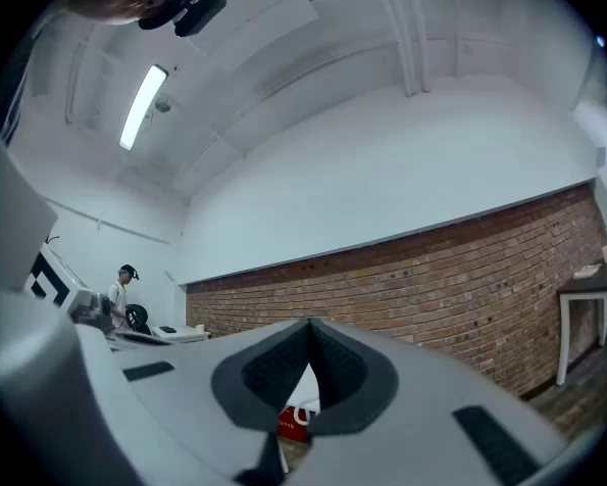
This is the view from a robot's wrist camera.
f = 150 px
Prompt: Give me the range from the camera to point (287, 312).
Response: 120.9 centimetres

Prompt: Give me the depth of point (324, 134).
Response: 140.0 centimetres

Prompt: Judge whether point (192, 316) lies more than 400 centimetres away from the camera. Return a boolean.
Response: false

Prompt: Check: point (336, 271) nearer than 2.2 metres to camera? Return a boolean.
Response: true

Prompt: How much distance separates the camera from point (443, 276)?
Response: 74.1 centimetres

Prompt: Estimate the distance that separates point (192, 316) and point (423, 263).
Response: 291.3 centimetres

